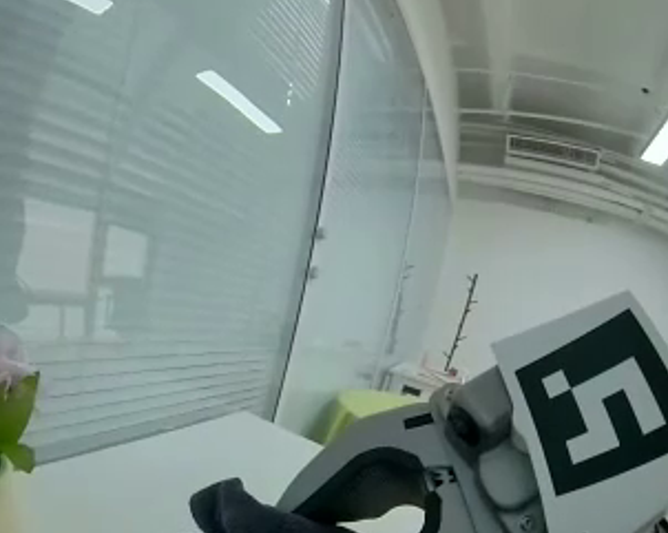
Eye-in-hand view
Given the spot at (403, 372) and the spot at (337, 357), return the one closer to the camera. The spot at (337, 357).
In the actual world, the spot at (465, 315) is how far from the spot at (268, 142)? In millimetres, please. 2792 mm.
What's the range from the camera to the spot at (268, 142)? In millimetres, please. 642 mm.
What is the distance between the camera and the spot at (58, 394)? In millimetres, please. 277 mm.
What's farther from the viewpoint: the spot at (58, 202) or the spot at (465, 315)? The spot at (465, 315).
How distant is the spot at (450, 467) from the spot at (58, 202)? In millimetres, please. 409 mm.
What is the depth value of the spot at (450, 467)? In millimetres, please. 149 mm.
